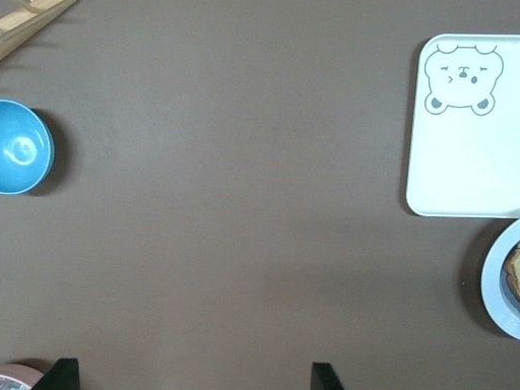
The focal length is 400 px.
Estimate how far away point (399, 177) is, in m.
0.612
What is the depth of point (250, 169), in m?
0.616
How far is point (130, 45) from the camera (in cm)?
59.0
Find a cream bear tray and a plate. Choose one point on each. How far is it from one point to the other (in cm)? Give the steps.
Cream bear tray: at (475, 158), depth ≈ 60.4 cm
Plate: at (505, 309), depth ≈ 61.6 cm
Offset in the image plane ≈ 24.1 cm
Depth offset = 61.6 - 60.4 = 1.2 cm
Straight-line distance = sqrt(offset in the image plane^2 + depth offset^2) = sqrt(24.1^2 + 1.2^2) = 24.1 cm
